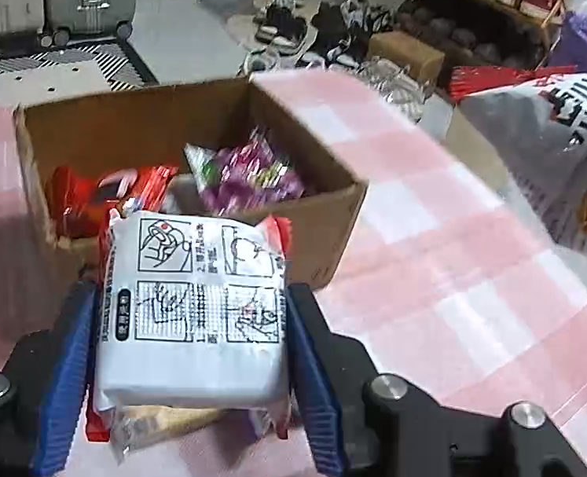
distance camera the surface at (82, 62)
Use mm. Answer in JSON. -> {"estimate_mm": 1883}
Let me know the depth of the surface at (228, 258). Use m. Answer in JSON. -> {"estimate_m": 0.115}
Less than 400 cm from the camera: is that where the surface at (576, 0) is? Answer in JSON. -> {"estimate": true}
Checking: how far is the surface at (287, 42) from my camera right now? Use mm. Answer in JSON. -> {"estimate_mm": 2363}
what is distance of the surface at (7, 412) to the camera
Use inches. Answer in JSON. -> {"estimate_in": 2.7}
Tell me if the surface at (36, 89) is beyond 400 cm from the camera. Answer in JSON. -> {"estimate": false}
